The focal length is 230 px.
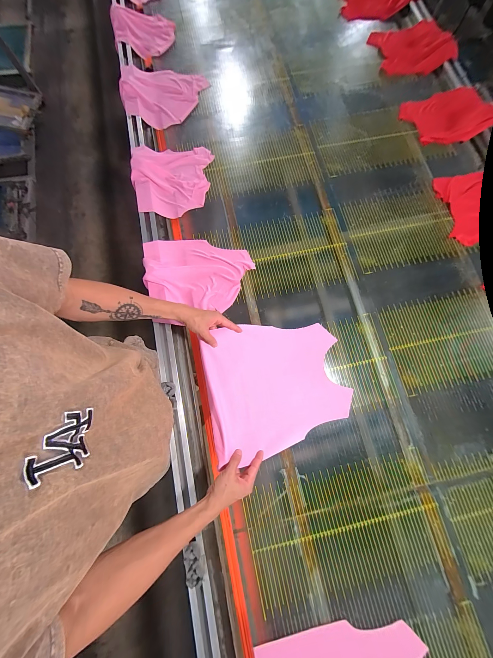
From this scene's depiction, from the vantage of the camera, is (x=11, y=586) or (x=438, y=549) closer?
(x=11, y=586)

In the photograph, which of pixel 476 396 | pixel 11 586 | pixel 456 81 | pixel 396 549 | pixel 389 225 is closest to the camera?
pixel 11 586

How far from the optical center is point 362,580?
1.838 feet

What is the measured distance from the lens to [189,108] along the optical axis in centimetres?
101.0

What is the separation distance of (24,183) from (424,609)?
2834 mm

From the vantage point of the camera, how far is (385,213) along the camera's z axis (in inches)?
32.83

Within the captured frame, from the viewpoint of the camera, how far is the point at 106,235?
5.690 feet

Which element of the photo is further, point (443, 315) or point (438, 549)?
point (443, 315)

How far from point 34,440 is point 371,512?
75.4cm

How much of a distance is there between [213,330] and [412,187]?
91.7 cm

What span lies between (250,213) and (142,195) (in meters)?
0.384

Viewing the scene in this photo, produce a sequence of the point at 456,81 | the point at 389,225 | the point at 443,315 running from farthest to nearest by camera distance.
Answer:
the point at 456,81 > the point at 389,225 > the point at 443,315

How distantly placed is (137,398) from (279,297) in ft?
1.675

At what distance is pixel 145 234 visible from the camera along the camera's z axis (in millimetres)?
769

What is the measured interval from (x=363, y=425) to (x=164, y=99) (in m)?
1.497

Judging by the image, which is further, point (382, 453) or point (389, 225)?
point (389, 225)

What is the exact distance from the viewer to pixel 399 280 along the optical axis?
2.504 feet

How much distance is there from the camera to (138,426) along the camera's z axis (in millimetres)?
361

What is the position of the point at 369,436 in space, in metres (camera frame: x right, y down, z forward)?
(0.348, 0.302, 0.650)

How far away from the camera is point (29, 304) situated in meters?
0.241

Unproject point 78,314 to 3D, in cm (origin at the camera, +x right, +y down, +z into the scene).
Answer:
(-32.3, -2.8, 44.4)

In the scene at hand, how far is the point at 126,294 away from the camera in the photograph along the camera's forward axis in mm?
486

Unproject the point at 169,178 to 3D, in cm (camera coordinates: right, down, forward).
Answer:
(-28.5, -55.4, 84.8)
